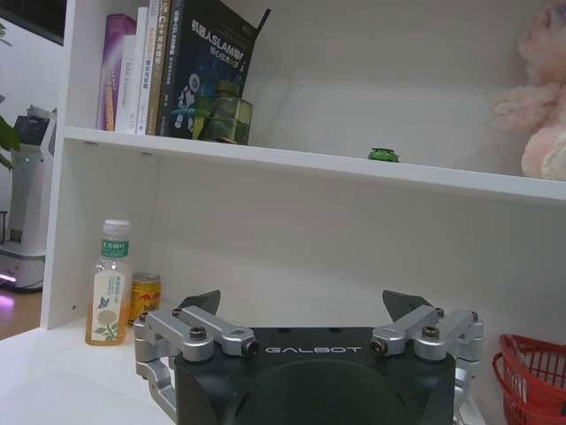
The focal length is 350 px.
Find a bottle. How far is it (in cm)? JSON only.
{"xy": [109, 309], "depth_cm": 55.5}
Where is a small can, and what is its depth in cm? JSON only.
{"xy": [146, 283], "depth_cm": 63.4}
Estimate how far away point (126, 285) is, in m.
0.56
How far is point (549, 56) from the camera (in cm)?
45.8
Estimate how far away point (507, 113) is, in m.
0.45
